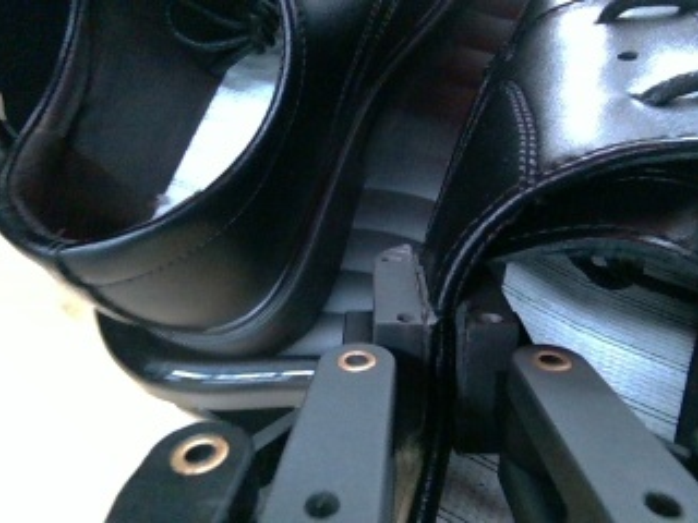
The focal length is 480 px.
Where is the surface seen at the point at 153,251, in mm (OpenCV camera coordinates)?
(-48, -2, 122)

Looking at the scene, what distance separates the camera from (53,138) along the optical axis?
15.1 centimetres

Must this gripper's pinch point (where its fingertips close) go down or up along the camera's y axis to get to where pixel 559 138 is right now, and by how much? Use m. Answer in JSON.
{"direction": "up", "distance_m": 0.028}

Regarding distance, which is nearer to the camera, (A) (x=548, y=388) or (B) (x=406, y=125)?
(A) (x=548, y=388)

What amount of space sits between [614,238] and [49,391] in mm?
338

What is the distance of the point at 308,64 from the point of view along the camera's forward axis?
0.431 ft

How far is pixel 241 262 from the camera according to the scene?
145 mm

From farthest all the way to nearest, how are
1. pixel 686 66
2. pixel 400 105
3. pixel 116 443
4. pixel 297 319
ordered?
pixel 116 443 > pixel 400 105 > pixel 297 319 > pixel 686 66

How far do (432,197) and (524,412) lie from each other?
142 mm

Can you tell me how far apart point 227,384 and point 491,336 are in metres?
0.13

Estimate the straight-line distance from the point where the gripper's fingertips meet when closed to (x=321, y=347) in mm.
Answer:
86

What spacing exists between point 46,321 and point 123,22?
252 millimetres

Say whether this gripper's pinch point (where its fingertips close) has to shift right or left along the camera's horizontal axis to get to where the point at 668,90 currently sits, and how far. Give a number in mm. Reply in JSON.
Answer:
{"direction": "right", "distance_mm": 38}

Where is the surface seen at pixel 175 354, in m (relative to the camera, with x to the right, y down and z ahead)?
(-0.067, 0.036, 0.192)

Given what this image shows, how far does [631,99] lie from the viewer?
0.266 ft

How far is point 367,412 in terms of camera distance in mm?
61

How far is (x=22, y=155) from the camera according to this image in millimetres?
139

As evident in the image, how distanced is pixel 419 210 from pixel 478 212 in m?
0.11

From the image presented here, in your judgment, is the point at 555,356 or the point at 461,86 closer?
the point at 555,356

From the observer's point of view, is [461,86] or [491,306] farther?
[461,86]

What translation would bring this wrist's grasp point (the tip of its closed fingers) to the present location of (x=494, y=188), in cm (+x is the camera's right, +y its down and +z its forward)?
(0.8, -2.0, -2.7)

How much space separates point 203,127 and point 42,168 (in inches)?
2.80

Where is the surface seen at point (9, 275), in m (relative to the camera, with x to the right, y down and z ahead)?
(-0.252, 0.011, 0.374)

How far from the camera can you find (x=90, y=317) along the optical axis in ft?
1.13

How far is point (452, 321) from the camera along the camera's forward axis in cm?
8.4

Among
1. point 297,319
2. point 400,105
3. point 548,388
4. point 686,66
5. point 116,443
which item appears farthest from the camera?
point 116,443

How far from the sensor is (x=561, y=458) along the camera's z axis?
0.05m
